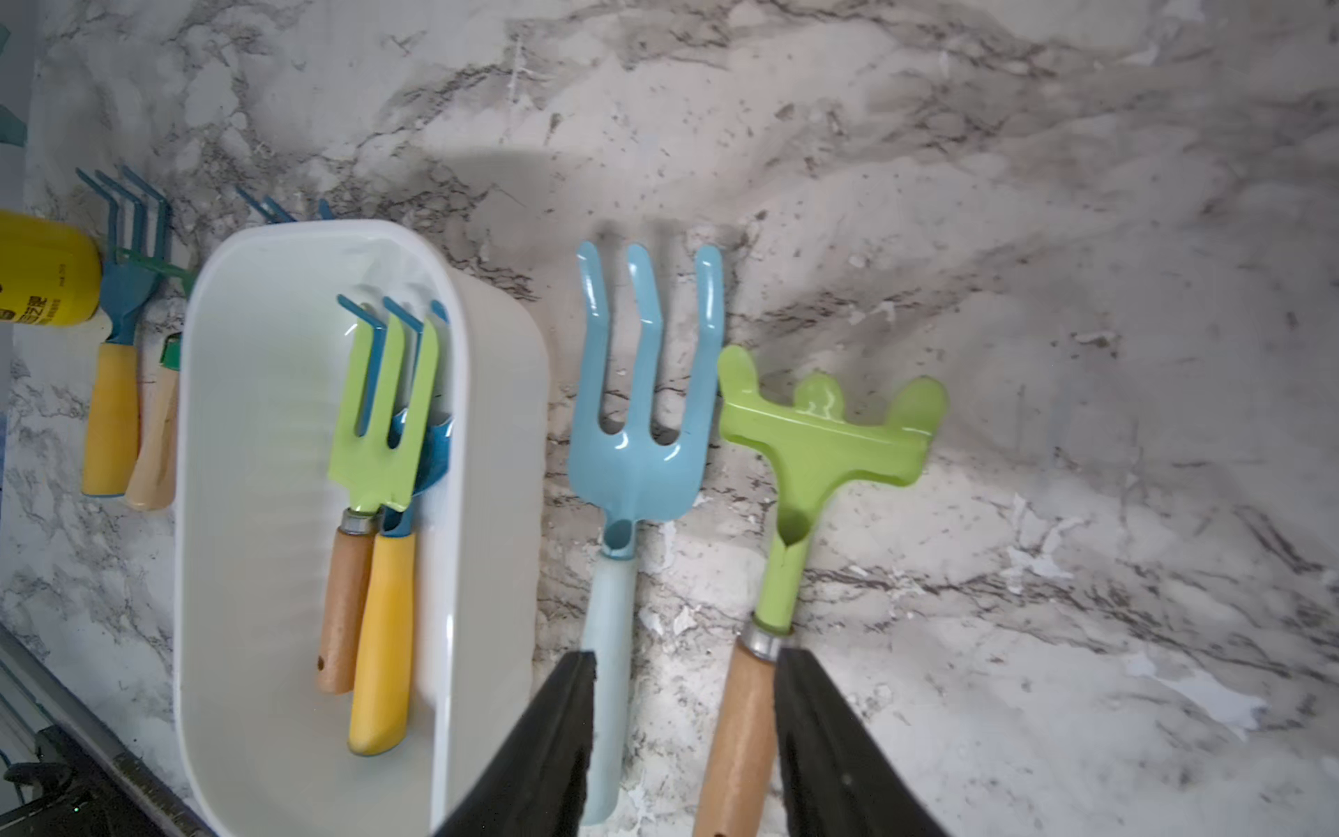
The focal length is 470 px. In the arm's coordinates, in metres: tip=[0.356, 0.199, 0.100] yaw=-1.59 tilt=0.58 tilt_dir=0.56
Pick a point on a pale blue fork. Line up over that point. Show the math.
Pale blue fork: pixel (639, 478)
Going straight down, the gripper lands at: (756, 558)
Gap right in the picture ≈ -0.046 m
Gap up in the picture ≈ 0.029 m
Picture right, in the arm's axes = (cos(yaw), sin(yaw)) = (cos(-1.59), sin(-1.59)) = (-0.019, -1.000)
Picture up, in the arm's axes = (-sin(yaw), cos(yaw)) = (1.000, -0.019)
Move = gap right · picture right + gap up · picture up = -0.046 · (-0.019, -1.000) + 0.029 · (1.000, -0.019) = (0.030, 0.045) m
Goal = tip + move = (0.356, 0.199) + (0.030, 0.045) = (0.386, 0.244) m
Length of the move = √(0.030² + 0.045²) = 0.054 m
Lined up before moving (within 0.02 m)? 0.054 ≥ 0.02, so no
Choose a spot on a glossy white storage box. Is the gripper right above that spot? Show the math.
Glossy white storage box: pixel (276, 774)
Going straight down, the gripper lands at: (756, 558)
Gap right in the picture ≈ -0.219 m
Gap up in the picture ≈ -0.105 m
Picture right, in the arm's axes = (cos(yaw), sin(yaw)) = (cos(-1.59), sin(-1.59)) = (-0.019, -1.000)
Picture up, in the arm's axes = (-sin(yaw), cos(yaw)) = (1.000, -0.019)
Move = gap right · picture right + gap up · picture up = -0.219 · (-0.019, -1.000) + (-0.105) · (1.000, -0.019) = (-0.101, 0.221) m
Goal = tip + move = (0.356, 0.199) + (-0.101, 0.221) = (0.255, 0.420) m
Length of the move = √((-0.101)² + 0.221²) = 0.243 m
Lined up (within 0.02 m)? 0.243 ≥ 0.02, so no
